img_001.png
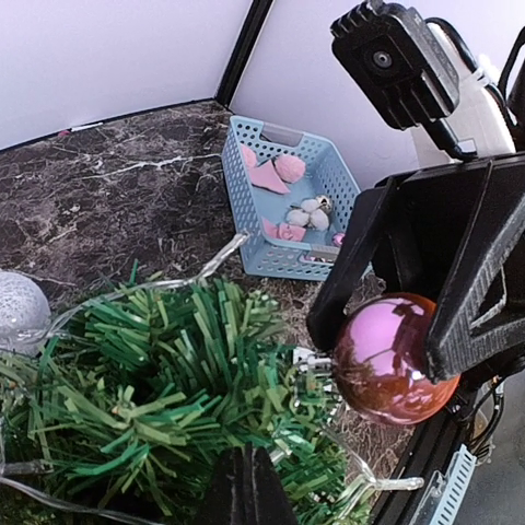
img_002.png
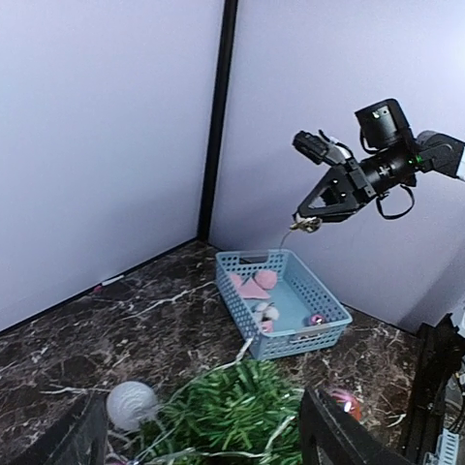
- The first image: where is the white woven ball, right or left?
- left
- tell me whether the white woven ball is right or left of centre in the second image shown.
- left
